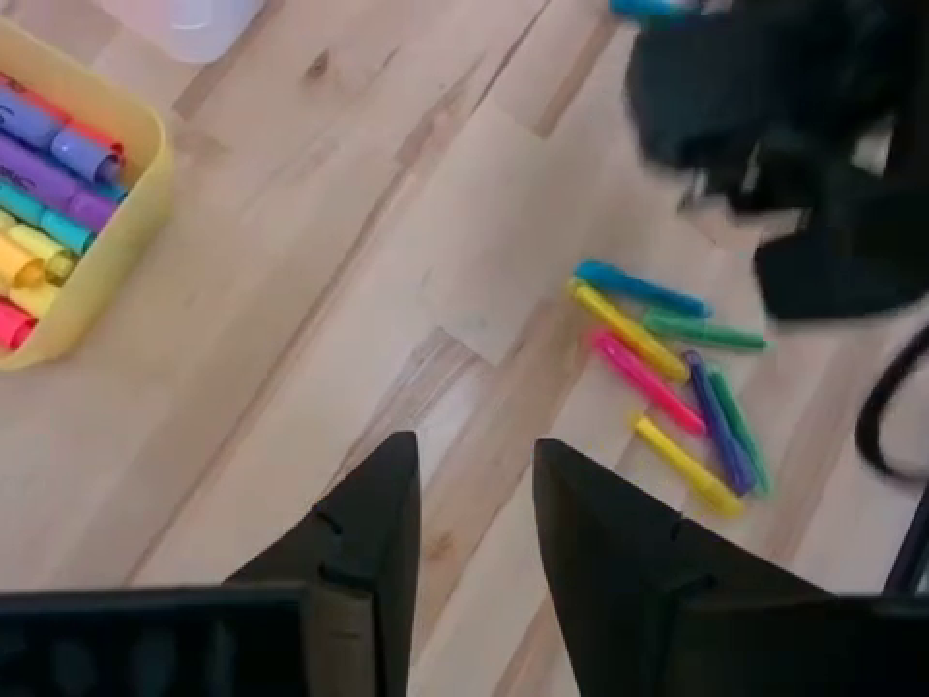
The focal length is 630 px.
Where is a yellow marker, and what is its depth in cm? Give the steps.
Position in the image: (664, 361)
Edge pixels: (570, 282), (685, 379)
Size in the image = √((685 − 570)² + (379 − 282)²) = 150 px
True size ≈ 8.7 cm
Distance = focal length × true size ÷ size in the image = 630 × 8.7 ÷ 150 = 36.5 cm
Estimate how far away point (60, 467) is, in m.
0.296
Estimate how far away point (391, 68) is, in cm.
35.0
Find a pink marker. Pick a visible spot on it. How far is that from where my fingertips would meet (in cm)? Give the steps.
Where the fingertips would meet: at (485, 464), depth ≈ 11.0 cm
Pink marker: at (626, 364), depth ≈ 35.1 cm
Ahead = object depth − fingertip depth = 35.1 − 11.0 = 24.1 cm
Right of the fingertips ≈ 10.1 cm
Down from the fingertips ≈ -1.3 cm
Straight-line distance = √(ahead² + right² + down²) = √(24.1² + 10.1² + (-1.3)²) = 26.2 cm
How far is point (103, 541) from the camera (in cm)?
29.6
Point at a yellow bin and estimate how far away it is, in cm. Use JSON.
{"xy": [101, 105], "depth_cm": 26.9}
